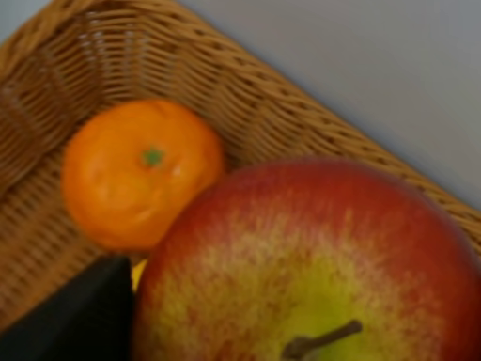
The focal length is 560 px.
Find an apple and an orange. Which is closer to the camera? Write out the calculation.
Apple: at (315, 276), depth ~ 9.9 cm
Orange: at (141, 173), depth ~ 24.9 cm
Compare the depths: 9.9 < 24.9
Closer: apple
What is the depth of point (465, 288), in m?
0.10
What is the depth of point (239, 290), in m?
0.10
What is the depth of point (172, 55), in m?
0.29
